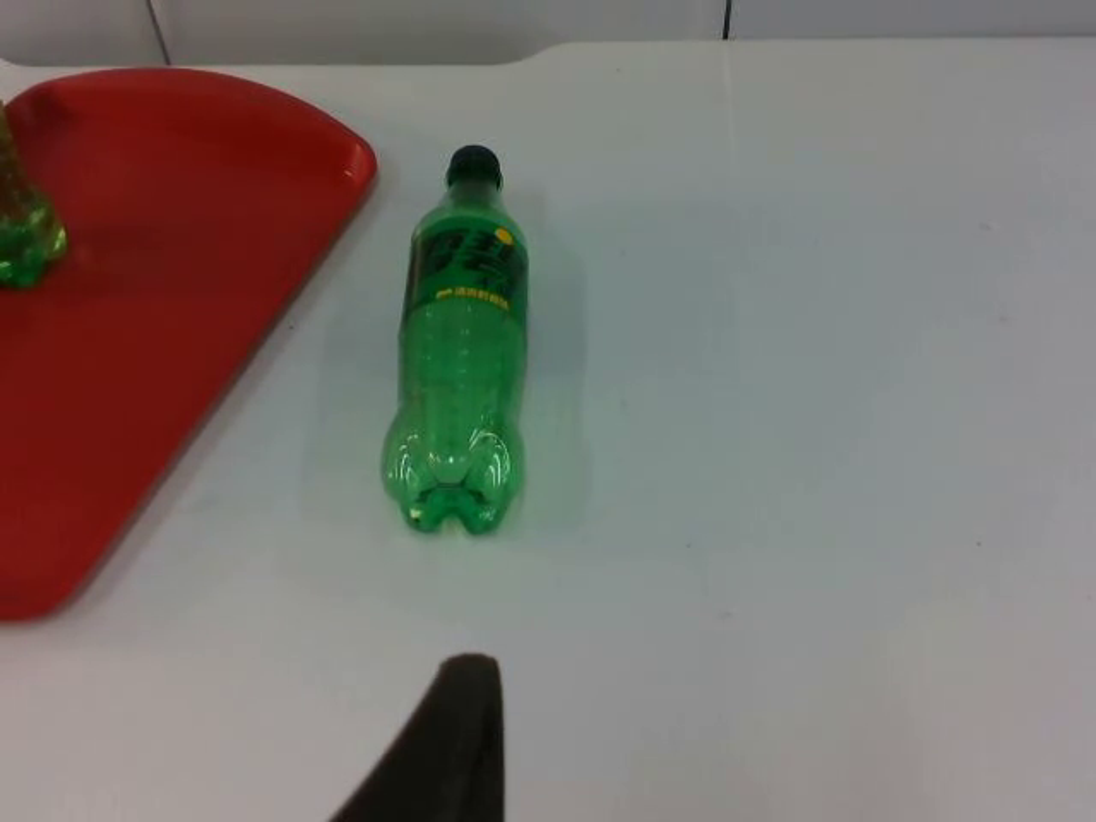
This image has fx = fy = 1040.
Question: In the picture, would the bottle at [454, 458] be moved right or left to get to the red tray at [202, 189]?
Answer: Left

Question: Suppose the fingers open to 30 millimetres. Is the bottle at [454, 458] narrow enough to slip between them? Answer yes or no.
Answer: No

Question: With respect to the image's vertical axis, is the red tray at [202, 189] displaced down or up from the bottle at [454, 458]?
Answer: Up

